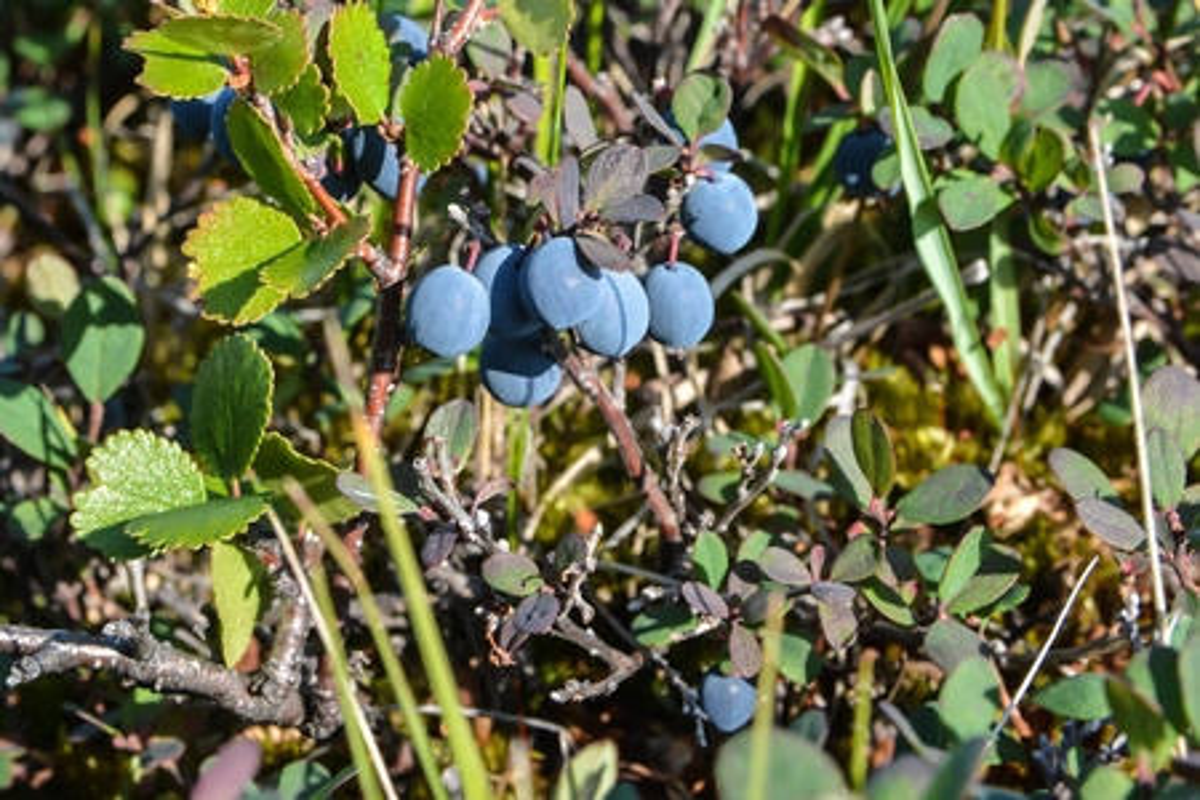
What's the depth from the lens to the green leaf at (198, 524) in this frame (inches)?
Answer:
7.2 inches
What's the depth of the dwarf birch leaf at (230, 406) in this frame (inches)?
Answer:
7.8 inches
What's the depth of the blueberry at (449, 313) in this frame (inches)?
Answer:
7.2 inches
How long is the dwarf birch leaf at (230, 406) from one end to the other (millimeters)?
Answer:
17 millimeters
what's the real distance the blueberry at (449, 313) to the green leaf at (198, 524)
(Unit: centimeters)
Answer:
3.6 centimeters
